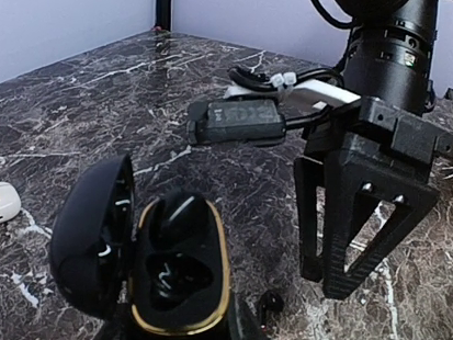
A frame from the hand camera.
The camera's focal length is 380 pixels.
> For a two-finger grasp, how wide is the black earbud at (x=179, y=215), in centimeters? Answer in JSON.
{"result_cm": 1.6}
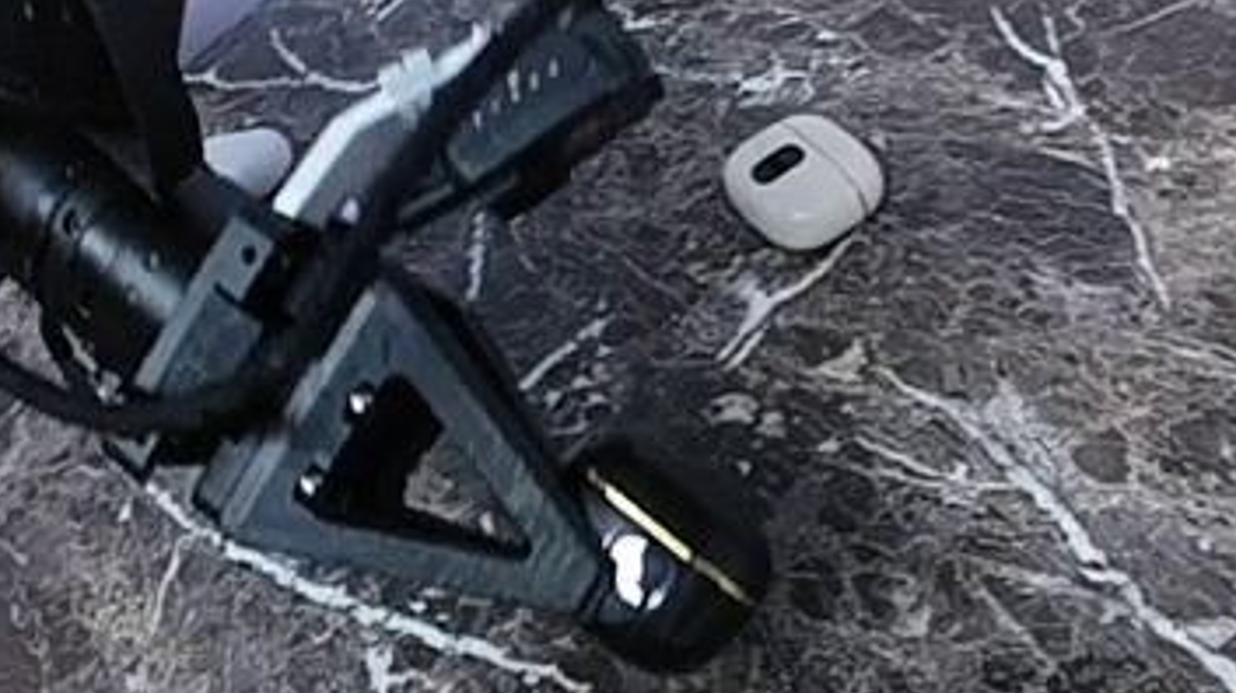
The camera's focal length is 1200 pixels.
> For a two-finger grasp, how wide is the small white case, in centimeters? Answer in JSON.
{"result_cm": 4.5}
